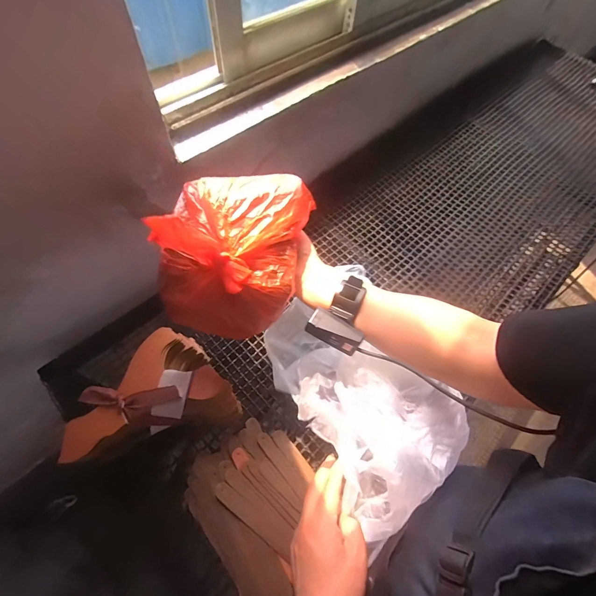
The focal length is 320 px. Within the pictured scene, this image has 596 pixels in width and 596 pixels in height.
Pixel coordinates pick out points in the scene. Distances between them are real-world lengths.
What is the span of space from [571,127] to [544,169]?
31.1 cm

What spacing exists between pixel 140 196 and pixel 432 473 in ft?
1.890

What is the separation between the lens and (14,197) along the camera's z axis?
45.2 centimetres

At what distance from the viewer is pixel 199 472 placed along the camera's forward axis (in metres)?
0.516

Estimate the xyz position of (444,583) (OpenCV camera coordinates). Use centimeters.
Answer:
(13.8, 27.0, 30.6)

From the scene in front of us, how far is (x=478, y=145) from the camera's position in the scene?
102.6 centimetres

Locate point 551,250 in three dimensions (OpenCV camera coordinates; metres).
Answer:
(0.657, -0.123, 0.839)

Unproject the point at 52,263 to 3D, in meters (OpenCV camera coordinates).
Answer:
(-0.390, -0.055, 0.514)

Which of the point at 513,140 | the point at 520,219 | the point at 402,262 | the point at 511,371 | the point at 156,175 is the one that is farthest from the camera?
the point at 513,140

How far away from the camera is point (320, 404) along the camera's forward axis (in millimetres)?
489

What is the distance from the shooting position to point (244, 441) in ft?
1.815

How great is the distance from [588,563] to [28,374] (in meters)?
0.773

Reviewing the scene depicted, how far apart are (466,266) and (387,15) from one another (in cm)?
60.4

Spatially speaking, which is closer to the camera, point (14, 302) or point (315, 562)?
point (315, 562)

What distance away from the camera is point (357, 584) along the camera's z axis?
309 mm

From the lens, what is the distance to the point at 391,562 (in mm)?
430

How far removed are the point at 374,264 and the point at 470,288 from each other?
233mm

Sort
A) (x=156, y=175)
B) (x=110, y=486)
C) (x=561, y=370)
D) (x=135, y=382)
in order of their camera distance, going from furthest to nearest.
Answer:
(x=110, y=486), (x=156, y=175), (x=135, y=382), (x=561, y=370)

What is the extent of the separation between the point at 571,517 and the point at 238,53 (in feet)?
2.438

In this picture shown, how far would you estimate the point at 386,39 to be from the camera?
75.8cm

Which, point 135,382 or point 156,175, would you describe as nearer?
point 135,382

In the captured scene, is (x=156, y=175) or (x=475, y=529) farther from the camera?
(x=156, y=175)

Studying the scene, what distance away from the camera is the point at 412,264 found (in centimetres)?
77.6
